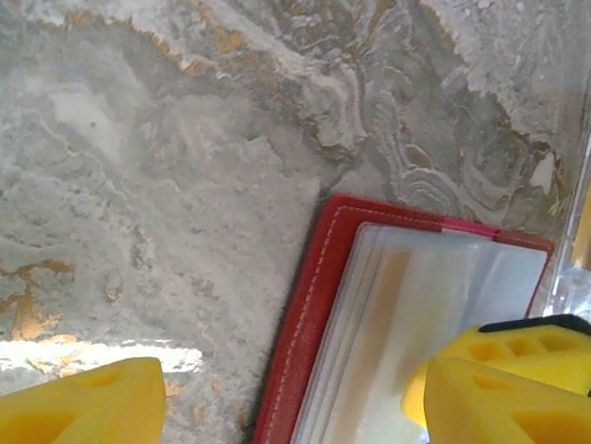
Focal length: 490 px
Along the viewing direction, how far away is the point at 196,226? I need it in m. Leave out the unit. 0.120
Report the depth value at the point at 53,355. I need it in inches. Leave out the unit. 4.2
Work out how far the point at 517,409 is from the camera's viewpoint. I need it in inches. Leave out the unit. 2.8
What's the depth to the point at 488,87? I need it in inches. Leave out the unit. 7.0
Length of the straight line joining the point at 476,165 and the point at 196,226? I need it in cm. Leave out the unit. 11.8
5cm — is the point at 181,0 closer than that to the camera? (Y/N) N
